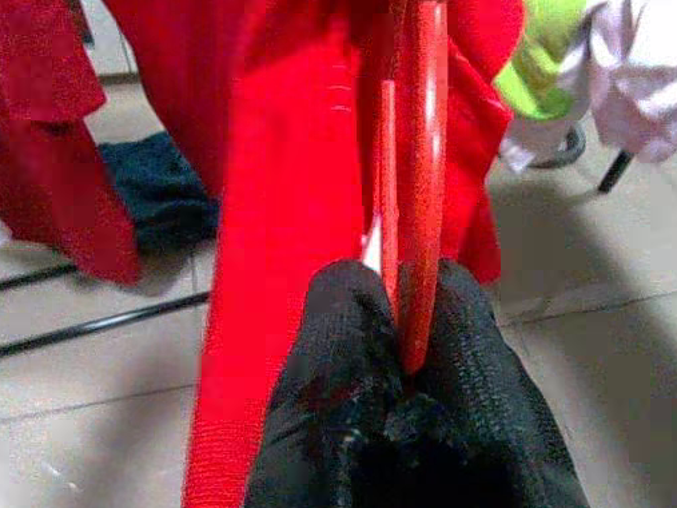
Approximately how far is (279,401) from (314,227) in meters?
0.093

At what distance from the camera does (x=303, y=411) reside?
6.0 centimetres

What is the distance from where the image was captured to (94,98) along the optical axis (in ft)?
1.680

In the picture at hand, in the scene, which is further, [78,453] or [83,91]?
[78,453]

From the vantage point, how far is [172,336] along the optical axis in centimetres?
88.7

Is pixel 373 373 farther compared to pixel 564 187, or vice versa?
pixel 564 187

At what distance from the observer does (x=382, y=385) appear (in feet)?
0.204

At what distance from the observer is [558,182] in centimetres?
111.9

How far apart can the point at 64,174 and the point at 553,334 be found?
2.471 ft

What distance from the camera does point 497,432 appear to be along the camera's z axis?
58 mm

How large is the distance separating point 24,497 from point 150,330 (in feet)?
0.910

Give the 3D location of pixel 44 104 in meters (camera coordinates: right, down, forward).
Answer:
(-0.271, -0.138, 0.502)

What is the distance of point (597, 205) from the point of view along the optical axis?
1072 millimetres

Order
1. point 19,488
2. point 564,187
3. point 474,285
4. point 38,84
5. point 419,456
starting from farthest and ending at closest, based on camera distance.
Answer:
1. point 564,187
2. point 19,488
3. point 38,84
4. point 474,285
5. point 419,456

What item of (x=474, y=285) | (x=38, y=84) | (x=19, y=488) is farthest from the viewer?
(x=19, y=488)

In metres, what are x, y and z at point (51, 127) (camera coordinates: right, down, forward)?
(-0.304, -0.134, 0.575)

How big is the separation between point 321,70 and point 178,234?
33.15 inches

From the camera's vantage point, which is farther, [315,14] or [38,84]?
[38,84]

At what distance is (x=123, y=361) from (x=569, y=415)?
691 mm

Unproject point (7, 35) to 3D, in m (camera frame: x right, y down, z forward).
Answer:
(-0.280, -0.185, 0.459)

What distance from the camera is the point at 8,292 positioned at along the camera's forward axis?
949 mm

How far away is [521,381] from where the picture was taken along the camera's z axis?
6.5 cm
